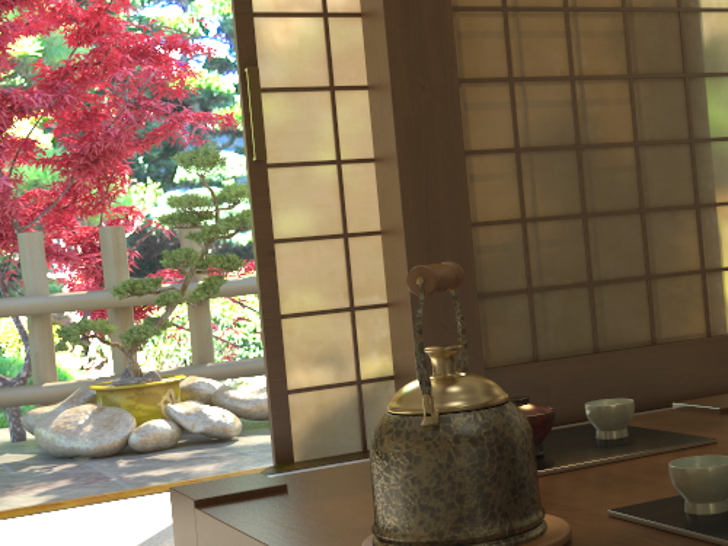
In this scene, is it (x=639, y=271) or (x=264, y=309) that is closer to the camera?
(x=264, y=309)

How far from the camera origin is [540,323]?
456cm

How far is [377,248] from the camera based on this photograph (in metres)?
4.44

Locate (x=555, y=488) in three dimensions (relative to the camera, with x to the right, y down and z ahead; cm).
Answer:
(24, 27, 160)

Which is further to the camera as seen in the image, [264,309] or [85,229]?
[85,229]

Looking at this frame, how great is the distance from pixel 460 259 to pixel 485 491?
10.2 feet

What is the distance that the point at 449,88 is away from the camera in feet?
14.2

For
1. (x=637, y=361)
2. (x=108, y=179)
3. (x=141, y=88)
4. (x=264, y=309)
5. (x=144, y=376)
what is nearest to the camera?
(x=264, y=309)

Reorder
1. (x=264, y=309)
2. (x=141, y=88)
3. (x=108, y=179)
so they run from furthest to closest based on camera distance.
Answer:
(x=108, y=179), (x=141, y=88), (x=264, y=309)

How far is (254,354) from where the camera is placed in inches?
419

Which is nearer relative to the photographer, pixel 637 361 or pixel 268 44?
pixel 268 44

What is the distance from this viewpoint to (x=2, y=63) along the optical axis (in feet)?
22.4

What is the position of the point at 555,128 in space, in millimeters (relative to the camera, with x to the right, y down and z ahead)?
(688, -518, 4596)

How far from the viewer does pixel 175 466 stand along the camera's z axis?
5.14 m

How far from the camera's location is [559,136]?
4604 mm

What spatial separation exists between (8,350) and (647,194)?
653cm

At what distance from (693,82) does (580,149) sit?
589 millimetres

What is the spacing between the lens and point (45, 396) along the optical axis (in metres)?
6.44

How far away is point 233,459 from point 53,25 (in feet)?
13.3

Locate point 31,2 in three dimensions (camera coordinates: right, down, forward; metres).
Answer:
(-1.81, -1.48, 7.23)

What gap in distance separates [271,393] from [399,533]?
3.02m

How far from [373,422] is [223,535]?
2823 millimetres

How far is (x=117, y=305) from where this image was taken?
6.60 meters
